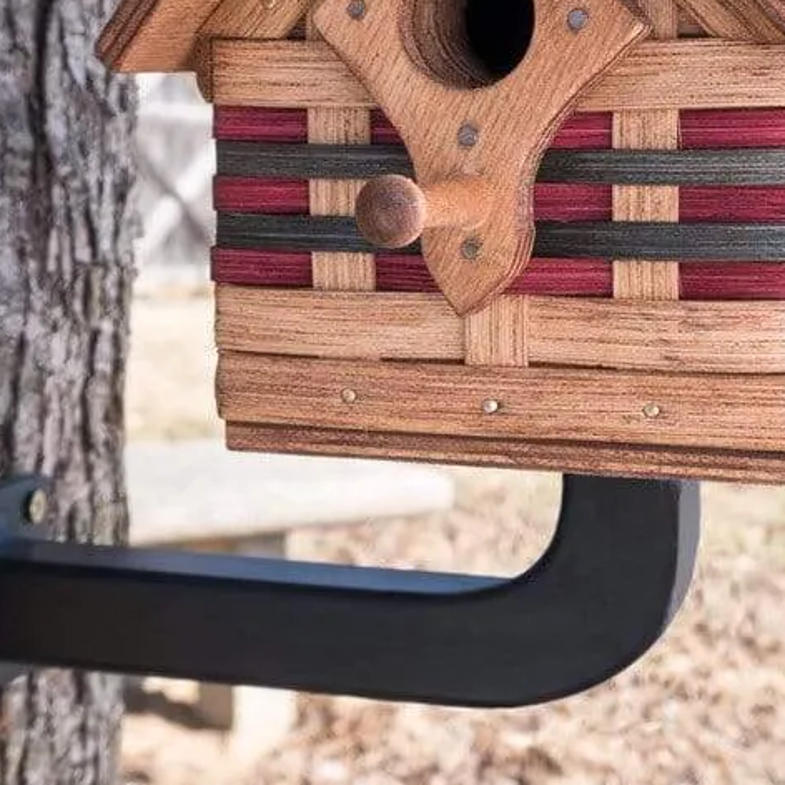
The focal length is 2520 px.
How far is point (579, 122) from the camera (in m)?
0.71
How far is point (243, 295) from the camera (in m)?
0.76
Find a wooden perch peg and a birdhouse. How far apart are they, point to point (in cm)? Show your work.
Wooden perch peg: pixel (419, 208), depth ≈ 68.7 cm
Birdhouse: pixel (549, 74), depth ≈ 70.8 cm
Gap across the image ≈ 5.2 cm
Depth gap = 70.8 − 68.7 = 2.1 cm
Total distance = √(gap across the image² + depth gap²) = √(5.2² + 2.1²) = 5.6 cm
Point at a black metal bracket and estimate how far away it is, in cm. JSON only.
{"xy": [271, 609], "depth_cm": 83.4}
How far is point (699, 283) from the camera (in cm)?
70.2
